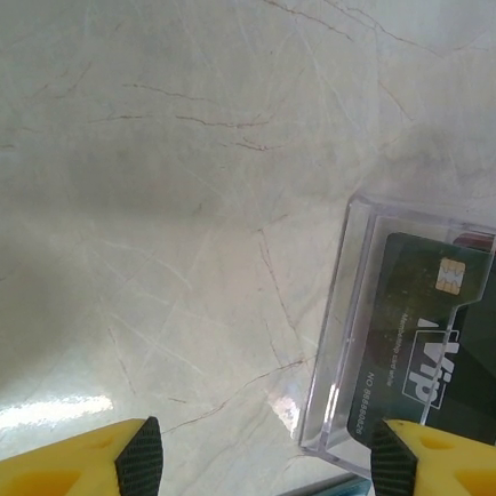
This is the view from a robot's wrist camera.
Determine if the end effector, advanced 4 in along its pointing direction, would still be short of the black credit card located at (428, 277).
No.

